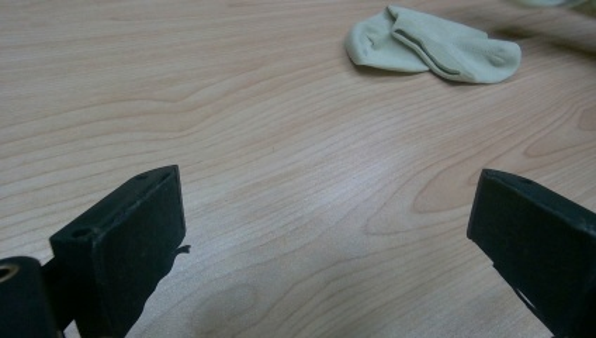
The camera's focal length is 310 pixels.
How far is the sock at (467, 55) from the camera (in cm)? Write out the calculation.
Real size ≈ 9.6 cm
Edge pixels: (392, 33), (515, 70)
Size in the image = √((515 - 392)² + (70 - 33)²) = 128 px
Distance from the camera = focal length × real size / size in the image = 310 × 9.6 / 128 = 23.2 cm
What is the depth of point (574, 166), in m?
0.176
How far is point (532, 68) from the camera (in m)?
0.243
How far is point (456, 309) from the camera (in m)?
0.119
